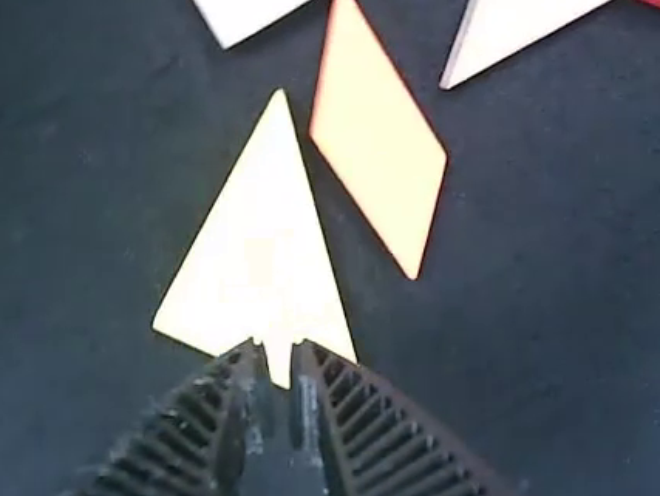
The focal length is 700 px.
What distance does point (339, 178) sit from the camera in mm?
186

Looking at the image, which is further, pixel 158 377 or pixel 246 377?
pixel 158 377

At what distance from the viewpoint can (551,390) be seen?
216mm

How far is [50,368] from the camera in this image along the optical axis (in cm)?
18.8

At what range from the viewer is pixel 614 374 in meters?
0.22

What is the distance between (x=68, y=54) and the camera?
167 mm

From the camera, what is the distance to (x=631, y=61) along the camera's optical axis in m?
0.19

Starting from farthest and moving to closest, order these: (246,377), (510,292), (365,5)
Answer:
(510,292)
(365,5)
(246,377)

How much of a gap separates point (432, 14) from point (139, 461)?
0.426 ft

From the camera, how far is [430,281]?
0.20 m

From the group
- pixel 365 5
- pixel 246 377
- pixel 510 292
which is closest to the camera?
pixel 246 377

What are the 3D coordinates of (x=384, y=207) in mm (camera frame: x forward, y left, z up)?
(186, -14, 11)

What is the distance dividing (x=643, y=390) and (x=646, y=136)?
0.266 ft

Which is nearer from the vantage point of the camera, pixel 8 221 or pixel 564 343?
pixel 8 221

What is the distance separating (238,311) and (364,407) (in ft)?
0.27

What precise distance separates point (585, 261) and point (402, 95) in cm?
7.5

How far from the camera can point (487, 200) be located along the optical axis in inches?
7.63

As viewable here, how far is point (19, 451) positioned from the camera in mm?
194

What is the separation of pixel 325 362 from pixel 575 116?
0.11m

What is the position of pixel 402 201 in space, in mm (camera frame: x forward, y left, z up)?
(188, -19, 12)

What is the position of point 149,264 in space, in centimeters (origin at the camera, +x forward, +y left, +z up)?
(18.4, 4.7, -0.4)
